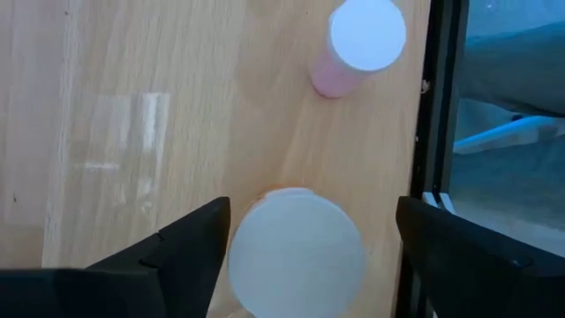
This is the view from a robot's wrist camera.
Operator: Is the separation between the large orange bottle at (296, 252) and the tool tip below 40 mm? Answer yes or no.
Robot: Yes.
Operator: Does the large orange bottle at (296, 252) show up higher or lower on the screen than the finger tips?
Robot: The large orange bottle at (296, 252) is lower in the image.
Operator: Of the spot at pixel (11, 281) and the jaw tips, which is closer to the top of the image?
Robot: The jaw tips are closer to the top edge than the spot at pixel (11, 281).
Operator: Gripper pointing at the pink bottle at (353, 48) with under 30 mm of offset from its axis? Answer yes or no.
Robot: No.
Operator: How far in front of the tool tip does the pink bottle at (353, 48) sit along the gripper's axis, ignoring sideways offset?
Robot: It's 0.7 cm.
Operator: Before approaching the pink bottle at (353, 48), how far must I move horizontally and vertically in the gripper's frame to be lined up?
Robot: It's 1.3 cm right and 5.8 cm up in the gripper's frame.
